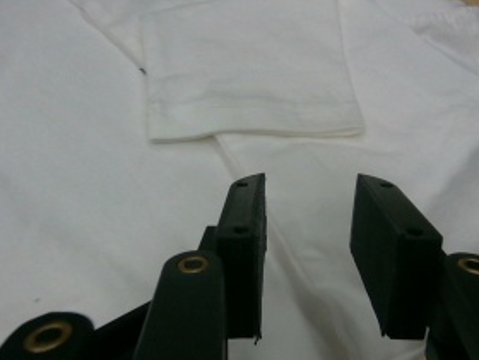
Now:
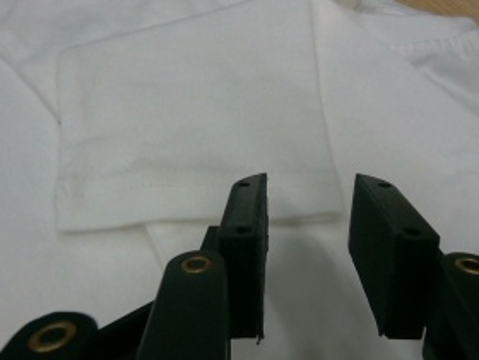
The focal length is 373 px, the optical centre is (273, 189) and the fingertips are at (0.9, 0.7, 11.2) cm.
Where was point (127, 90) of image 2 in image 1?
[195, 43]
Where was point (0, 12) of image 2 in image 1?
out of view
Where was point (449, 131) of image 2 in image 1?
[444, 78]
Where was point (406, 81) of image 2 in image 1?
[410, 44]
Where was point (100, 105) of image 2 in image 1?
[174, 53]
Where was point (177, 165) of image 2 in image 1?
[237, 95]
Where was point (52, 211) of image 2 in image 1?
[142, 127]
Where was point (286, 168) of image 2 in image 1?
[319, 100]
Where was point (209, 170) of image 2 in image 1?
[263, 98]
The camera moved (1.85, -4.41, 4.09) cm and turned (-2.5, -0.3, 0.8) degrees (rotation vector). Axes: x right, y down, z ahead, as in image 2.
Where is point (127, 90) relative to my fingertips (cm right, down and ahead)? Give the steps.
In image 1: (195, 43)
Lens distortion: small
With the camera's turn undone = (195, 43) rotated by (2.5, 0.3, -0.8) degrees = (193, 25)
Parallax in x = 193 - 127 = 66 px
Pixels from centre = 193 - 273 = -80 px
Depth = (focal length · move right - pixels from centre · move ahead) / parallax = (373 · 1.85 - (-80) · 4.09) / 66 = (690.05 - (-327.2)) / 66 = 1017.25 / 66 = 15.4 cm
Right of the camera = (x - centre x) · depth / focal length = (127 - 273) · 15.4 / 373 = -6.0 cm
Down from the camera = (y - centre y) · depth / focal length = (90 - 189) · 15.4 / 373 = -4.1 cm
From the fingertips = (right, down, depth) - fingertips = (-6.0, -4.1, 15.4) - (0.9, 0.7, 11.2) = (-6.9, -4.8, 4.2) cm
Between the fingers? no
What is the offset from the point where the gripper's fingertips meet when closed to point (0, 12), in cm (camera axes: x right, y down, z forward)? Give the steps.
In image 1: out of view, so can't triangulate
Depth by eye ≈ 17.6 cm
Right of the camera = (x - centre x) · depth / focal length = (0 - 273) · 17.6 / 373 = -12.9 cm
Down from the camera = (y - centre y) · depth / focal length = (12 - 189) · 17.6 / 373 = -8.4 cm
From the fingertips = (right, down, depth) - fingertips = (-12.9, -8.4, 17.6) - (0.9, 0.7, 11.2) = (-13.8, -9.1, 6.4) cm
Between the fingers? no
